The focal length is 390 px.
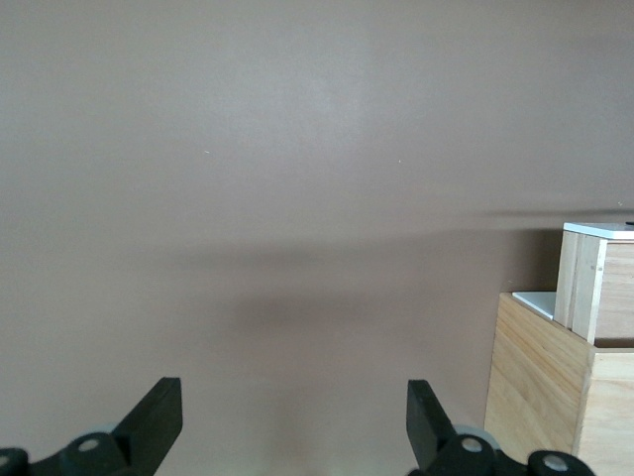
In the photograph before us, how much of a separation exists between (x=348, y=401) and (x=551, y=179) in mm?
477

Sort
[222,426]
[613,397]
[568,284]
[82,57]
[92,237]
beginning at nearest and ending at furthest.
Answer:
[613,397] < [568,284] < [82,57] < [92,237] < [222,426]

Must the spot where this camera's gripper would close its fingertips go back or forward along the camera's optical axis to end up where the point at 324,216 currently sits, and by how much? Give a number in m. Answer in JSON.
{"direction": "forward", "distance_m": 0.410}

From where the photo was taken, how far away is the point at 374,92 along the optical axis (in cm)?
54.1

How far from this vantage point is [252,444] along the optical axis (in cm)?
65.0

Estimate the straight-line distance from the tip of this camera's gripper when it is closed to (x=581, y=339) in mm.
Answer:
423

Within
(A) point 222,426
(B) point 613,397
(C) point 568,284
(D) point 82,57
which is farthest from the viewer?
(A) point 222,426

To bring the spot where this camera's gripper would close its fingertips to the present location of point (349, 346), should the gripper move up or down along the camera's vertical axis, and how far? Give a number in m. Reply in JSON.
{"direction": "down", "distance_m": 0.106}

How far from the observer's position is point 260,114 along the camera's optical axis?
540mm

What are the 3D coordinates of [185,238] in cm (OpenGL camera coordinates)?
(-20.0, 0.6, -57.0)

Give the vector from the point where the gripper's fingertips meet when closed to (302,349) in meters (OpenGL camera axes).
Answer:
(-0.018, -0.110, -0.454)

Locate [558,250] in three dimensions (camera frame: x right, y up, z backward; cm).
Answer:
(37.8, -1.3, -60.5)

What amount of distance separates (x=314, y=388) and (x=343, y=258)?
0.225 m

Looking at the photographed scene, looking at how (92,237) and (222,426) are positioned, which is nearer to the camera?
(92,237)

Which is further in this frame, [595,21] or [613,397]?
[595,21]

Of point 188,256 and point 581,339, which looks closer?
point 581,339

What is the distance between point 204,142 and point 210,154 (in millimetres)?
18

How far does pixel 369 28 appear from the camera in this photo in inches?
20.61

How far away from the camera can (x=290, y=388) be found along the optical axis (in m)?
0.631

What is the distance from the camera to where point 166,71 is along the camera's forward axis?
52.2cm

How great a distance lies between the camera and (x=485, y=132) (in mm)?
561

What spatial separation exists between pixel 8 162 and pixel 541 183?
77.7 centimetres

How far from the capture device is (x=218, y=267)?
1.910 ft

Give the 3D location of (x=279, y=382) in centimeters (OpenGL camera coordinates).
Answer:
(-6.6, -22.9, -62.8)

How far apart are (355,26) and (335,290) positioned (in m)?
0.379

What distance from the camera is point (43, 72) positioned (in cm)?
51.4

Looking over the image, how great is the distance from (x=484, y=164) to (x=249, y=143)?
1.145ft
